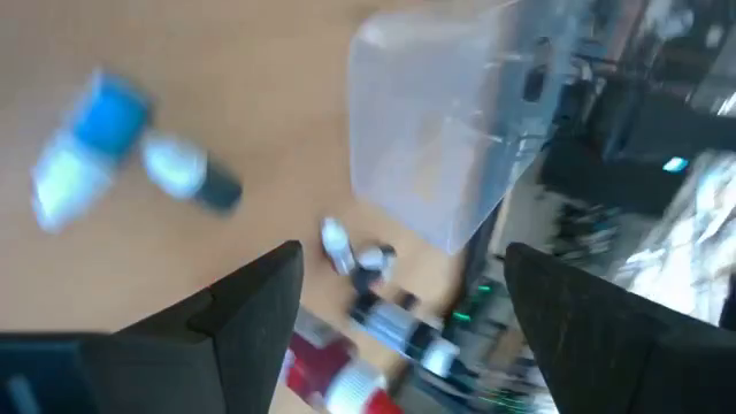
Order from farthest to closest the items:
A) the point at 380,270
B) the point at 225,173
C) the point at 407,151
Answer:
the point at 380,270 → the point at 407,151 → the point at 225,173

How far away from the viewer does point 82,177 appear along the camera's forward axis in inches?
4.31

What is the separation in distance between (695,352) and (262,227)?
0.18 meters

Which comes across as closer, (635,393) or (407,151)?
(635,393)

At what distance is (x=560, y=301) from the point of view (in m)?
0.08

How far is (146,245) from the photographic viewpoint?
0.15 meters

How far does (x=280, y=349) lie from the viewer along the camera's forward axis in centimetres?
9.4

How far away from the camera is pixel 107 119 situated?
10.8 cm

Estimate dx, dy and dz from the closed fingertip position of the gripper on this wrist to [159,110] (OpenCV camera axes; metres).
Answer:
(-0.089, -0.054, 0.027)

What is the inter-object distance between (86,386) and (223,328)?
28 millimetres

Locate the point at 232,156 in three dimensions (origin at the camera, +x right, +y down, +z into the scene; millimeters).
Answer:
(-63, -23, 170)

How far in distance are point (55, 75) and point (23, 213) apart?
0.04 m

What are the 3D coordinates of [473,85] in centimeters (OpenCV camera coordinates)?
(5.0, -5.8, 17.4)

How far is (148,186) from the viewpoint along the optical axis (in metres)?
0.14

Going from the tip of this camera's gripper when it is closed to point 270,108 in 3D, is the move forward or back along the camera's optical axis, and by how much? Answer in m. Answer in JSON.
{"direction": "forward", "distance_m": 0.068}

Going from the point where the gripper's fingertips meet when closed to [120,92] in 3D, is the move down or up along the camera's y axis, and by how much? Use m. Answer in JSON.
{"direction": "up", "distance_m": 0.053}

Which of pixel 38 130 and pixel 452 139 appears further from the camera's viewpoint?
pixel 452 139

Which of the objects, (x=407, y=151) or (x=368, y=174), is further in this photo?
(x=368, y=174)

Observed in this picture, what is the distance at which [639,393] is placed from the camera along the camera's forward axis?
0.06m

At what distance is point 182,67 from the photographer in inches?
5.38

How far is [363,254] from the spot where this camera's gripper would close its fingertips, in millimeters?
196

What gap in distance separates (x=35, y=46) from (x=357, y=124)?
160 millimetres

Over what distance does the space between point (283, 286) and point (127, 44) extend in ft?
0.32

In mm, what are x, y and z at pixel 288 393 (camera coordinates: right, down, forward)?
(-65, 151, 297)

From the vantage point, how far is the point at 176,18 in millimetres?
129

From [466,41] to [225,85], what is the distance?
0.366 ft

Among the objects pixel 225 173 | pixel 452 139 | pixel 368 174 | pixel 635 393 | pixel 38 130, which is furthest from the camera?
pixel 368 174
